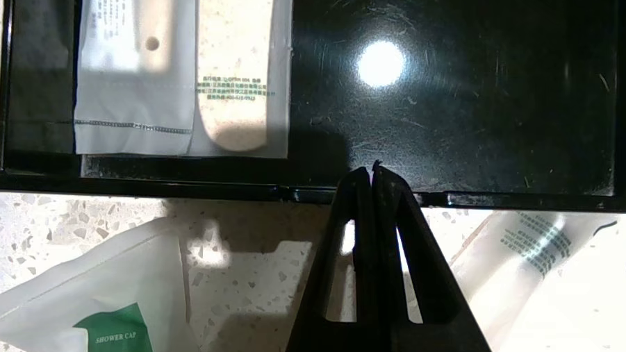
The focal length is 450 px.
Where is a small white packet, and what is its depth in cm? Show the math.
Location: (134, 108)
Edge pixels: (80, 51), (194, 52)
Size in pixels = sqrt((194 - 80)^2 + (52 - 51)^2) = 114 px
Real size: about 3.9 cm
Distance = focal length * real size / size in pixels = 450 * 3.9 / 114 = 15.4 cm
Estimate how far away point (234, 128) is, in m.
0.157
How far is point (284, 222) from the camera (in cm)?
17.5
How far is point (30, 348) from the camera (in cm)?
14.8
